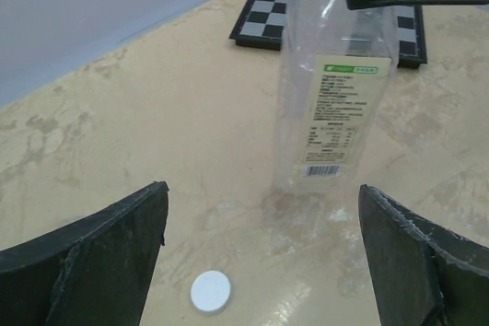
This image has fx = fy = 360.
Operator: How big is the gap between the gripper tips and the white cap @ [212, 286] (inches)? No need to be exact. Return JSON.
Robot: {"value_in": 10}
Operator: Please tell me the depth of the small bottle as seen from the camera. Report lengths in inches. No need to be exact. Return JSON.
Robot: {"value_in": 9}
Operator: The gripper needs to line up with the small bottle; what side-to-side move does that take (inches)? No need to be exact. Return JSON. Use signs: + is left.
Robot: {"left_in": -2}
